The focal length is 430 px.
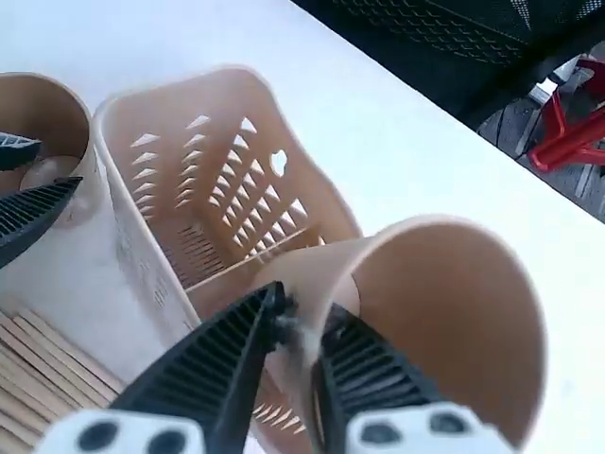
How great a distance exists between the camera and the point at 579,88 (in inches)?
51.42

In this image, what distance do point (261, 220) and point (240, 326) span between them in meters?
0.16

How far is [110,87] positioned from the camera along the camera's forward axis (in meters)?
0.32

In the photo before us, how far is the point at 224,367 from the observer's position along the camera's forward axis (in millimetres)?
95

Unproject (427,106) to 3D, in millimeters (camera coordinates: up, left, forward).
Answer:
(110, -105, 387)

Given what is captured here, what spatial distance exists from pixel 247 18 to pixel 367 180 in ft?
0.56

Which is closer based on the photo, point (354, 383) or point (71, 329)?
point (354, 383)

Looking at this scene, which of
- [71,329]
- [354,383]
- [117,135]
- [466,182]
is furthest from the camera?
[466,182]

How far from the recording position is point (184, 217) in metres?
0.31

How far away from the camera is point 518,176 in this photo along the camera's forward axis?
0.39 m

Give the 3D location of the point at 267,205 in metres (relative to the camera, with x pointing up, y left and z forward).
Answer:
(0.013, 0.026, 0.251)

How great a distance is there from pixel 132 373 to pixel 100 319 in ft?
0.14

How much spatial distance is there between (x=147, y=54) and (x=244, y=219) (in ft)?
0.53

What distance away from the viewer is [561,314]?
1.189 ft

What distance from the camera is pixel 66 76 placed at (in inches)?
12.37

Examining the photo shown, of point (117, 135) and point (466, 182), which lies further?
point (466, 182)

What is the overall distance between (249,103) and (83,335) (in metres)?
0.19

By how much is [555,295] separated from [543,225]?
2.44 inches

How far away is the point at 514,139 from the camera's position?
4.163 ft

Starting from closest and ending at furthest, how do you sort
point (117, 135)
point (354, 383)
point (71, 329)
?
point (354, 383), point (117, 135), point (71, 329)

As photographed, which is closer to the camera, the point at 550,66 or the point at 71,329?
the point at 71,329

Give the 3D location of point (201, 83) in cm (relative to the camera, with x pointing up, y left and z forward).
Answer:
(6.5, 5.0, 19.4)

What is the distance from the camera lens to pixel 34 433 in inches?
10.12
